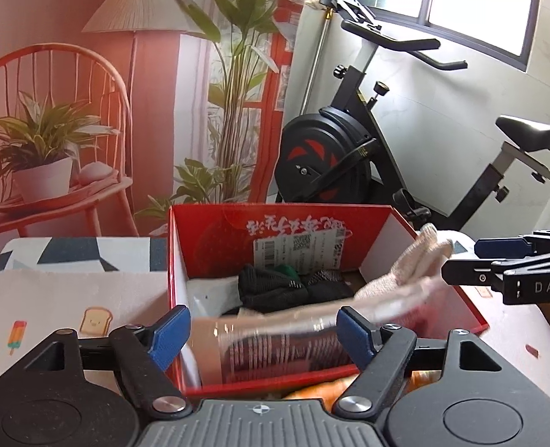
Of the wrapped packet at (280, 344) and the red box at (474, 314), the lower depth value goes to the wrapped packet.
Of the patterned tablecloth at (56, 289) and point (214, 393), the one farther from the camera is the patterned tablecloth at (56, 289).
Between the red box at (474, 314) and the patterned tablecloth at (56, 289), the distance is 54.4 cm.
Going straight from the wrapped packet at (280, 344) to point (395, 242) covers 27.7 cm.
